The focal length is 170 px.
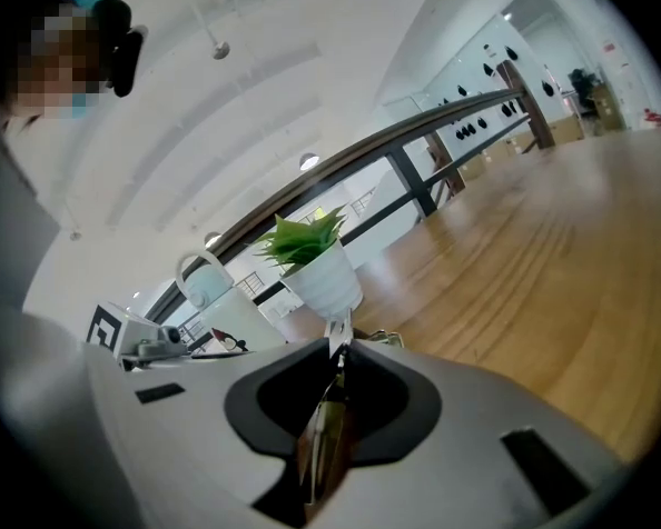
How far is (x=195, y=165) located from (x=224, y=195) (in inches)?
52.12

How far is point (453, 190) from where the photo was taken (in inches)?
79.46

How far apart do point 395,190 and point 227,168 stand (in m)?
4.311

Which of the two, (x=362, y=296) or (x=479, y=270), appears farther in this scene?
(x=362, y=296)

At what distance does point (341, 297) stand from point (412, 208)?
2.243 meters

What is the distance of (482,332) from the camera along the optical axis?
0.097m

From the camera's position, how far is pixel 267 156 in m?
3.967

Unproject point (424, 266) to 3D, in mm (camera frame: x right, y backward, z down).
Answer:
(136, -222, 4)

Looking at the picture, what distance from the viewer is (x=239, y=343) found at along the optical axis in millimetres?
218

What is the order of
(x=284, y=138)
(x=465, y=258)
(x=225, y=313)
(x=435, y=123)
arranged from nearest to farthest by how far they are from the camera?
(x=465, y=258), (x=225, y=313), (x=435, y=123), (x=284, y=138)

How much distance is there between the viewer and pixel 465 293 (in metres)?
0.137

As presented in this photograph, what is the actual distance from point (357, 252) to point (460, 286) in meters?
1.895

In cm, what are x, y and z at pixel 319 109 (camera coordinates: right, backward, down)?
(-31.2, -338.1, -406.5)

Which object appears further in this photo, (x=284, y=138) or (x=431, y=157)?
(x=284, y=138)

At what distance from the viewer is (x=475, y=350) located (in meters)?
0.091

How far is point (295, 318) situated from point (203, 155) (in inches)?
174.79

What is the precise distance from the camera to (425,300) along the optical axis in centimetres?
16.9

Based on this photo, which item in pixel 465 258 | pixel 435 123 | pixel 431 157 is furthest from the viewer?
pixel 431 157

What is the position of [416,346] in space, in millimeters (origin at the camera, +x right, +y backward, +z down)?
(76, -131, 74)

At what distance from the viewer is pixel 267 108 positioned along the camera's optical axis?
2630mm

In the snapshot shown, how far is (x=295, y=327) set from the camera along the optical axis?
0.321 meters

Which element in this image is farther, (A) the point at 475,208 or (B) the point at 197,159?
(B) the point at 197,159

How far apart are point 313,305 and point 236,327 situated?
116mm
